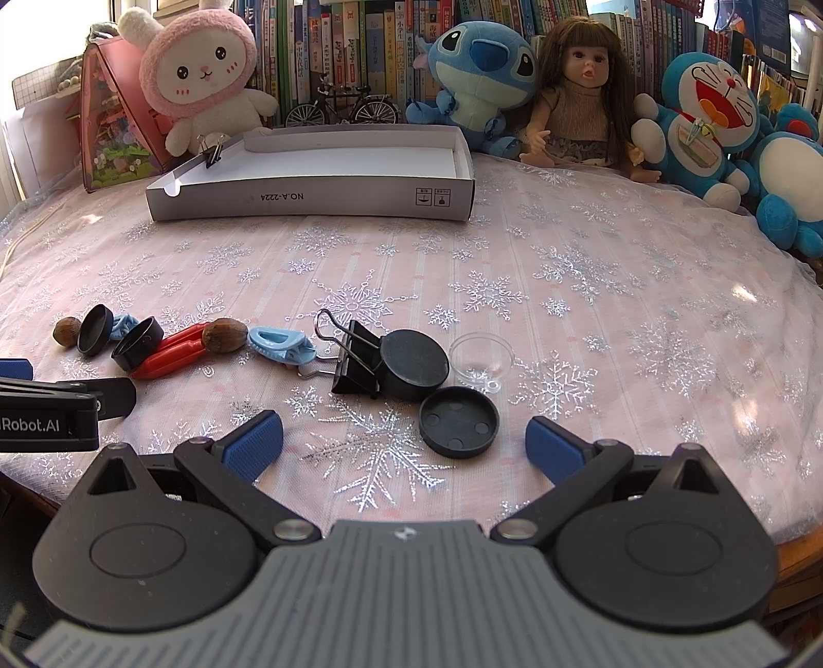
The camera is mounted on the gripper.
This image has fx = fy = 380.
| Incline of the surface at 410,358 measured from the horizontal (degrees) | 20 |
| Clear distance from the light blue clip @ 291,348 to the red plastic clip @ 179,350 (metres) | 0.024 |
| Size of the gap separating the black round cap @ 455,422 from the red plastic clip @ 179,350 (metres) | 0.111 |
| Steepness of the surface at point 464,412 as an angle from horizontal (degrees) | 2 |
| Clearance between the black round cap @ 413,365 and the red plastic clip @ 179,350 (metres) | 0.090 |
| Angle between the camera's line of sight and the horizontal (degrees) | 43 |
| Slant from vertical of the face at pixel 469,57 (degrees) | 6 |
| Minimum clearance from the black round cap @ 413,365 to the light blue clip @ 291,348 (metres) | 0.032 |
